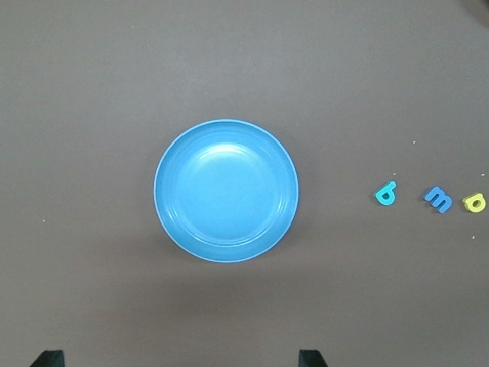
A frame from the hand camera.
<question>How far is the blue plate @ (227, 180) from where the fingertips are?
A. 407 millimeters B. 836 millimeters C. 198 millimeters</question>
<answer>A.</answer>
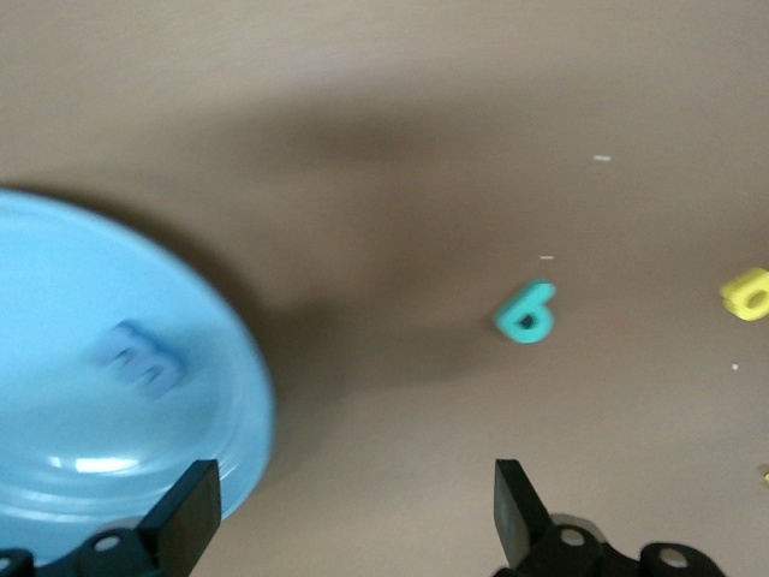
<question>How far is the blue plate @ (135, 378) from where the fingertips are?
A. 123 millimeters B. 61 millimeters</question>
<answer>A.</answer>
